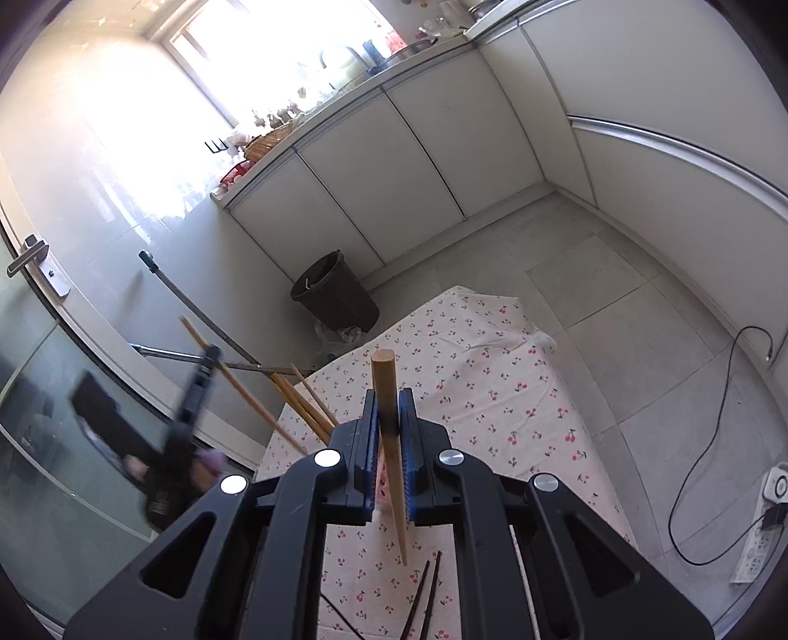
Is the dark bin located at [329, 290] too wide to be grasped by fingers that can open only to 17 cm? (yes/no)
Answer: Yes
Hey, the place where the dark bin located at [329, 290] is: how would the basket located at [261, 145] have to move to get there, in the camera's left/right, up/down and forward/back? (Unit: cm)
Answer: Right by 32.4 cm, then down by 62.7 cm, then forward by 2.5 cm
